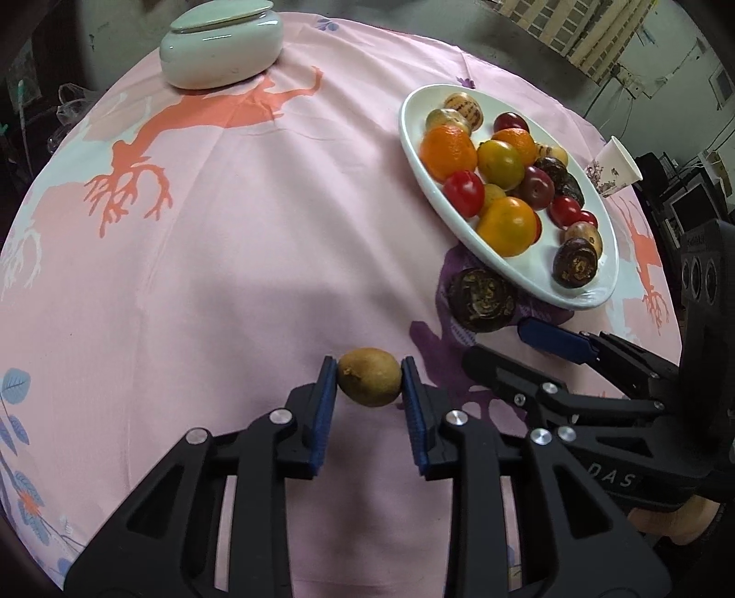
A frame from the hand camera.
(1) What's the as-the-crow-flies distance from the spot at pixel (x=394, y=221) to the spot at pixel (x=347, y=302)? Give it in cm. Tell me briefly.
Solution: About 6.5 centimetres apart.
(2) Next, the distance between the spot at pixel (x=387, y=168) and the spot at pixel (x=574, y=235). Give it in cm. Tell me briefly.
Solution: About 17.4 centimetres, straight-line.
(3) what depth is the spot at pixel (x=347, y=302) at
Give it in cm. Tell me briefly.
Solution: Roughly 15.7 centimetres.
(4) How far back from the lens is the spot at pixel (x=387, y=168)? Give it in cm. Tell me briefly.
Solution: 19.9 centimetres.
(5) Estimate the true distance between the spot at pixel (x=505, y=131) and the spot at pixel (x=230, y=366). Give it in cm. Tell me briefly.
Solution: Estimated: 27.8 centimetres.
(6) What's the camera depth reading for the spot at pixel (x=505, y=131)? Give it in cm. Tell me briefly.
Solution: Close to 20.4 centimetres.
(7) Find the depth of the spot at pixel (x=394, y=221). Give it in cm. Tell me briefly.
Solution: Maybe 18.3 centimetres.
